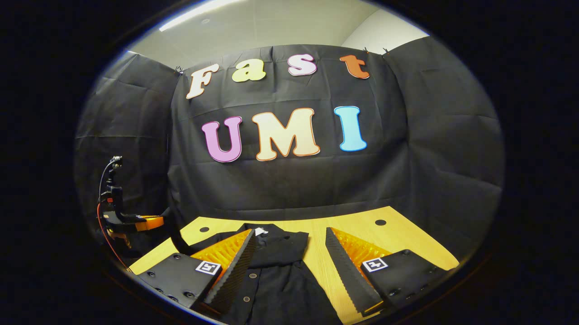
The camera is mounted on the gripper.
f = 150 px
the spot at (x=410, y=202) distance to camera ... 80 centimetres
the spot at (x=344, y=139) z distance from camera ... 77 centimetres
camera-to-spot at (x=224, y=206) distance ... 91 centimetres
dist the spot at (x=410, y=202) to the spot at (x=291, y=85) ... 122 centimetres
